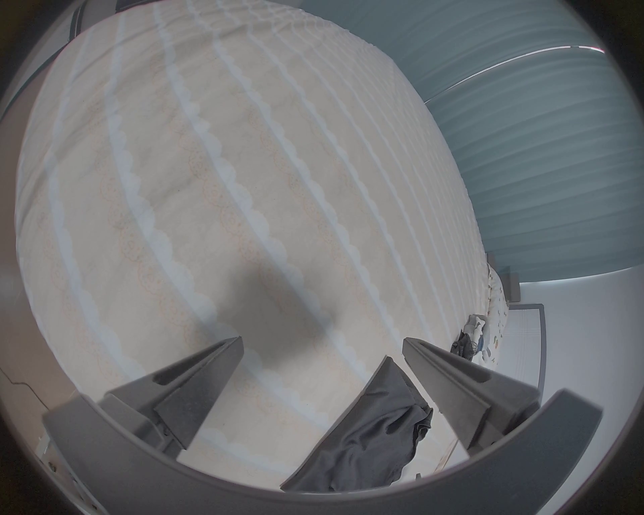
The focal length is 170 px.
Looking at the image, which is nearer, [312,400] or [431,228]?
[312,400]

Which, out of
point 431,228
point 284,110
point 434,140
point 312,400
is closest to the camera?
point 312,400

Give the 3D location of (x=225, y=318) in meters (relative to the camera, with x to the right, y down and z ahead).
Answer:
(-0.074, 0.047, 0.120)

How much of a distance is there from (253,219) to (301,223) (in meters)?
0.047

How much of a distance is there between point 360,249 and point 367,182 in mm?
103

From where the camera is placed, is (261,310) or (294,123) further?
(294,123)

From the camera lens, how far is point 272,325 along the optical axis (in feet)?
0.464

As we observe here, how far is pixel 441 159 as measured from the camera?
1.815 ft

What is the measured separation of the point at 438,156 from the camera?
0.528m

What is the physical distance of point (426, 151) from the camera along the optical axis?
0.443m

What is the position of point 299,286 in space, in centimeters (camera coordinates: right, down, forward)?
(-2.1, 2.7, 16.0)

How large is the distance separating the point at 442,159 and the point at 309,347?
0.803m

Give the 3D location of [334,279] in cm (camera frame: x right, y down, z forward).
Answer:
(1.4, 2.3, 18.4)

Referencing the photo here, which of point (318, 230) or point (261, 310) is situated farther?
point (318, 230)

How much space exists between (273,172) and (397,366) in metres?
0.306

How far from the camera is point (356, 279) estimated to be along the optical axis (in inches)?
7.97

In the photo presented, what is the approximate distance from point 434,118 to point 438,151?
2.512 ft

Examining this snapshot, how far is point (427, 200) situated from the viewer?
364 mm

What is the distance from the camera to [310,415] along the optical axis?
0.476ft

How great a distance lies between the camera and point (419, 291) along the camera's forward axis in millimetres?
286

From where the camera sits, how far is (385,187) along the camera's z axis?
0.263 metres

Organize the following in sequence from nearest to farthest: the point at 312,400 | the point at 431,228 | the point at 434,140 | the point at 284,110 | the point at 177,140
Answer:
the point at 177,140, the point at 312,400, the point at 284,110, the point at 431,228, the point at 434,140
